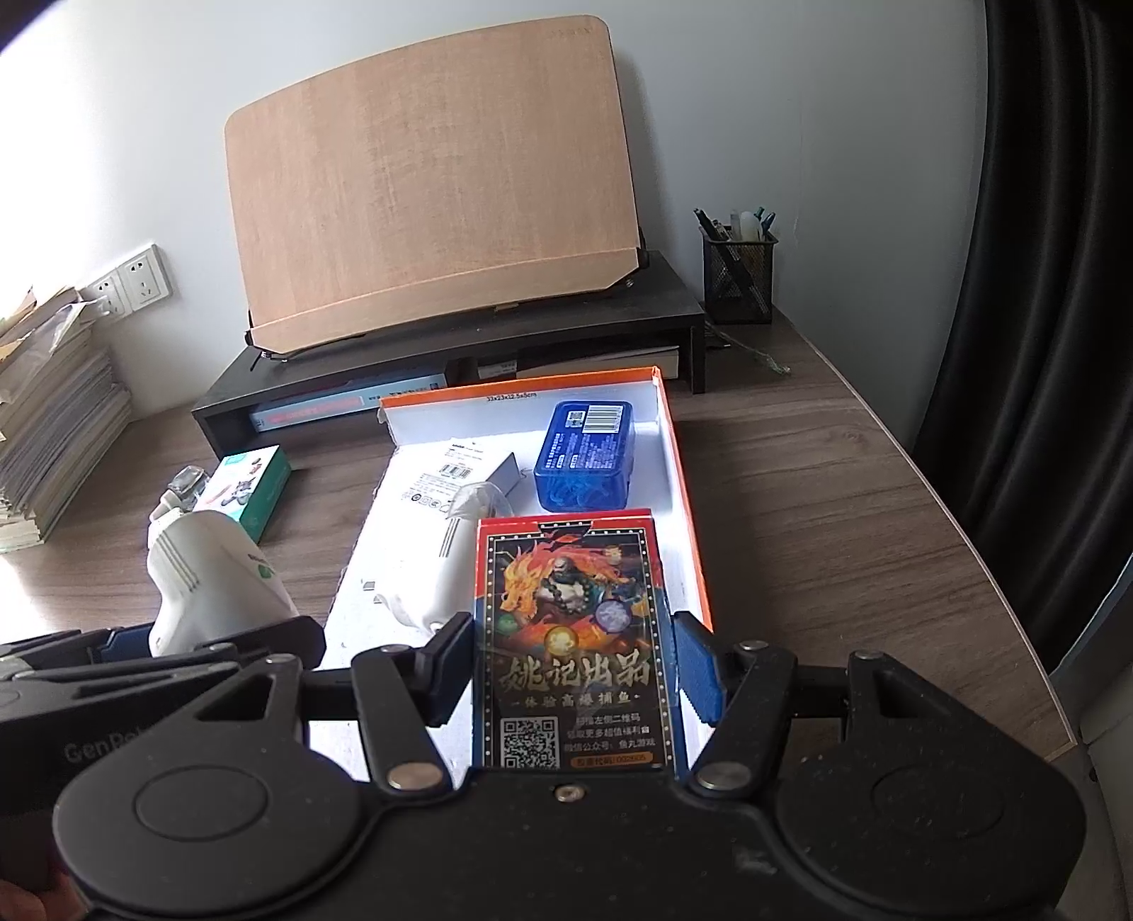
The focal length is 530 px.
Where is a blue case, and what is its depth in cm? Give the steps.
Pixel: (584, 468)
Opposite edges: (539, 456), (633, 456)
Span in the image = 633 - 539 = 94 px
Real span ≈ 6.2 cm
Distance = focal length · real span / span in the image = 530 · 6.2 / 94 = 35.0 cm
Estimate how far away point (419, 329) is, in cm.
45.4
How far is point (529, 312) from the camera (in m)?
0.443
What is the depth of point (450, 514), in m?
0.330
